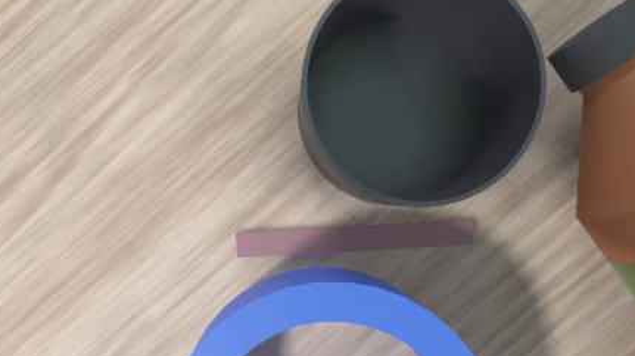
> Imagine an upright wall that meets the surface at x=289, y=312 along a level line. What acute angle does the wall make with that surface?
~90 deg
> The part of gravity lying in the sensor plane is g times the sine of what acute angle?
~3 deg
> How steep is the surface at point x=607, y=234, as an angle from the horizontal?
~80 deg
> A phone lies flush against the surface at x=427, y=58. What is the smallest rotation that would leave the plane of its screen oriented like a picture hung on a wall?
~90 deg
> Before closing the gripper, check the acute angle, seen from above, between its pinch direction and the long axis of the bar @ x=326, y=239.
~4 deg
